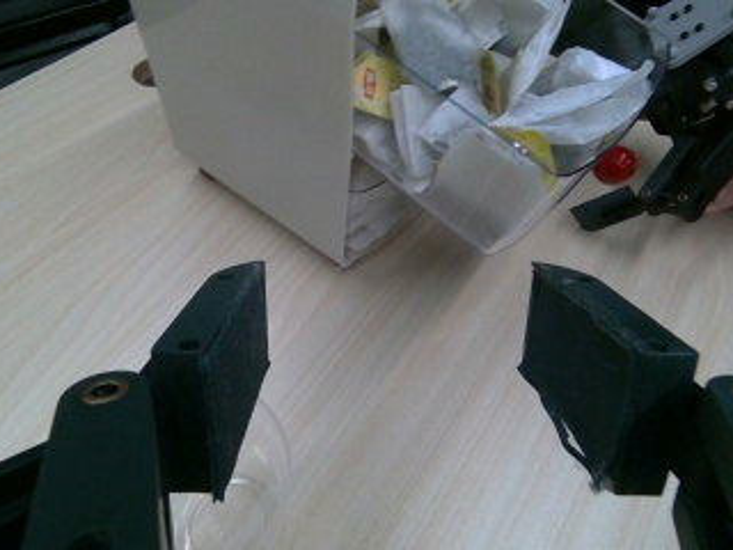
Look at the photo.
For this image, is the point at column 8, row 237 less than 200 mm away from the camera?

no

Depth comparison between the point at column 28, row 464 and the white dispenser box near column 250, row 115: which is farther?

the white dispenser box near column 250, row 115

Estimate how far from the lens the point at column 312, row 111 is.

226 mm

